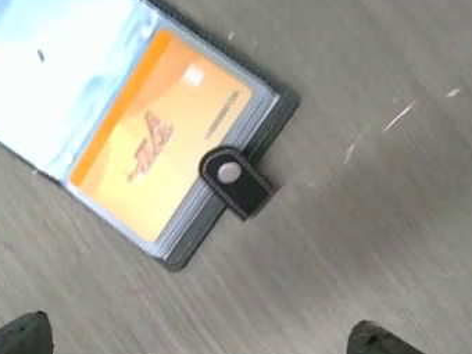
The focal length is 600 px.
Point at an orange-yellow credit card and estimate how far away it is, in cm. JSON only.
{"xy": [179, 100], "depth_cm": 27.5}
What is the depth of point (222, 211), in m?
0.288
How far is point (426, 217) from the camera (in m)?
0.273
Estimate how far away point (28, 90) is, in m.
0.290
